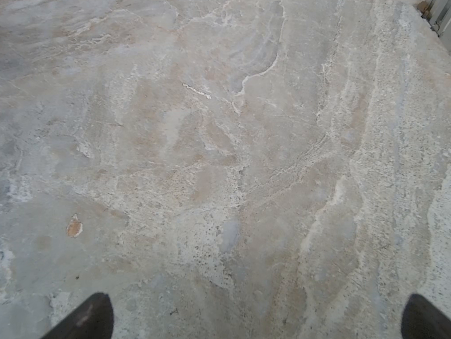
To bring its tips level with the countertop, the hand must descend 6.8 centimetres.
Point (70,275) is 0.0 centimetres above the countertop.
